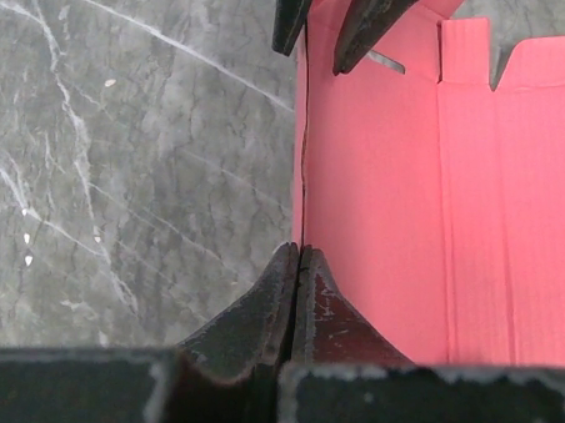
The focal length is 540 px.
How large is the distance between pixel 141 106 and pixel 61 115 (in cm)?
4.3

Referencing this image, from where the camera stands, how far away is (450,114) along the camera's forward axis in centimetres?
22.6

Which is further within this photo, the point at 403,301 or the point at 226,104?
the point at 226,104

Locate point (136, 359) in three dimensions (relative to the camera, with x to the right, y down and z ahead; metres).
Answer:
(-0.009, 0.009, 0.036)

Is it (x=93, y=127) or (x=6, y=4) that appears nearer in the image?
(x=93, y=127)

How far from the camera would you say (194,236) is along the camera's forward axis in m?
0.244

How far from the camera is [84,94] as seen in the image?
277mm

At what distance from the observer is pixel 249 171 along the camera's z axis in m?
0.245

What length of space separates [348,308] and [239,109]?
171 millimetres

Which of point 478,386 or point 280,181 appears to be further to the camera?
point 280,181

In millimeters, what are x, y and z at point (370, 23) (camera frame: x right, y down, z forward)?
(23, -50, 138)

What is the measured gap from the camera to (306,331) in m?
0.088

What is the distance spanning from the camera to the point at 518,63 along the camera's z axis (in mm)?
224

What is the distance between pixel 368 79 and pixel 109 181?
13.4 cm

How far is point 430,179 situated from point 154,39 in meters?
0.156

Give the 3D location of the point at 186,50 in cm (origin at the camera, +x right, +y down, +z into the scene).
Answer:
(-4.7, -8.0, 26.8)

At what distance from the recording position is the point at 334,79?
18.2 cm

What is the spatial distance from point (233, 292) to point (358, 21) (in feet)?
0.431

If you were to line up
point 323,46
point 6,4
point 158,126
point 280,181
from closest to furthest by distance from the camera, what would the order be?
point 323,46 → point 280,181 → point 158,126 → point 6,4

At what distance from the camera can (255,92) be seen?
0.254 metres

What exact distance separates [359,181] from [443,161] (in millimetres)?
52

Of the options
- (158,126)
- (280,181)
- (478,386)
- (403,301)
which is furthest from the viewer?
(158,126)

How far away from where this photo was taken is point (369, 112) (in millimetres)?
199
